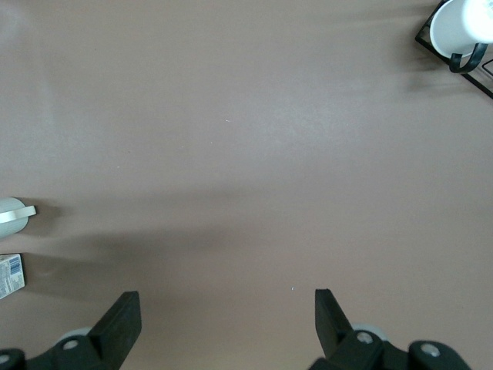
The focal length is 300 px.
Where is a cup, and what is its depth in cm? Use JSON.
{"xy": [14, 213], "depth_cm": 55.3}
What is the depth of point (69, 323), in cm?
64.6
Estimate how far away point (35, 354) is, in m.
0.66
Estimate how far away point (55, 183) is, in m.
0.61
